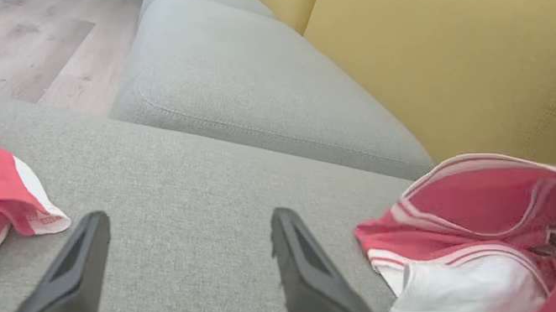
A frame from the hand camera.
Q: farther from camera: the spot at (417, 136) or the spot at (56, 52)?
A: spot at (56, 52)
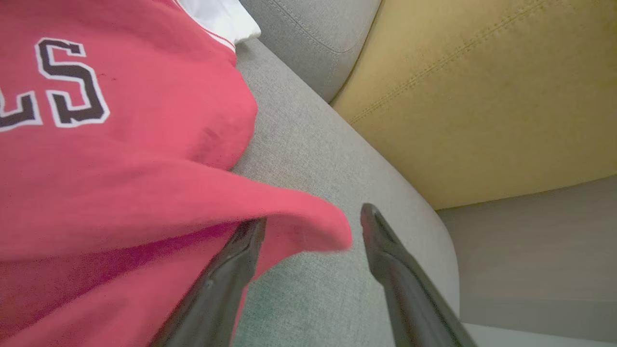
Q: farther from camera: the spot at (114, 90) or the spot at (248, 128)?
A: spot at (248, 128)
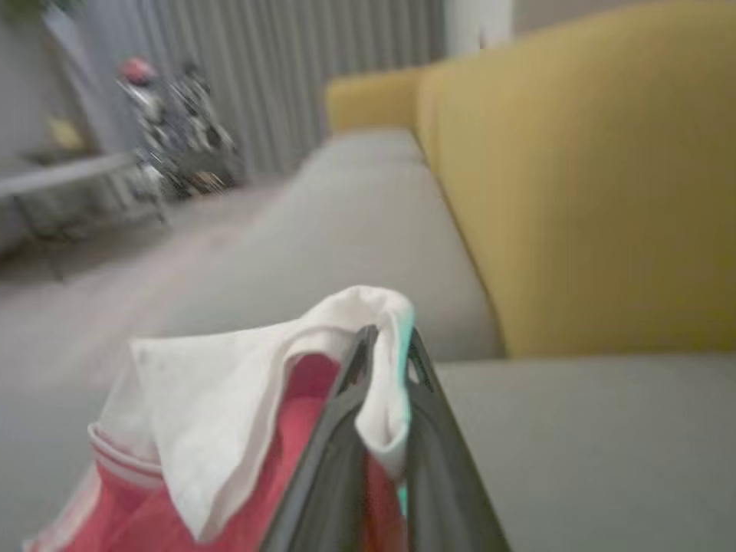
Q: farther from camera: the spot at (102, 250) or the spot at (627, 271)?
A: spot at (102, 250)
